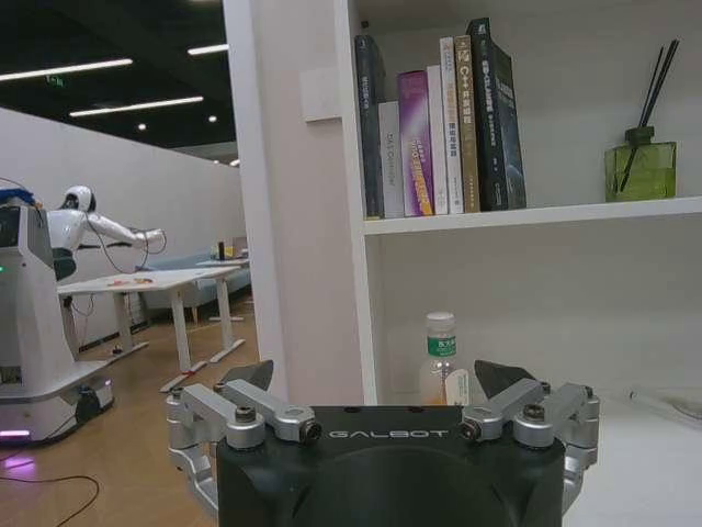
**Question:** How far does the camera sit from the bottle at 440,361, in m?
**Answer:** 0.609

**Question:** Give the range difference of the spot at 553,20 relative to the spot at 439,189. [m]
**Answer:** 0.102

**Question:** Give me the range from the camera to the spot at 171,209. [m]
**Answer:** 5.610

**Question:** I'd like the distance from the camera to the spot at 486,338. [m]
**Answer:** 0.810

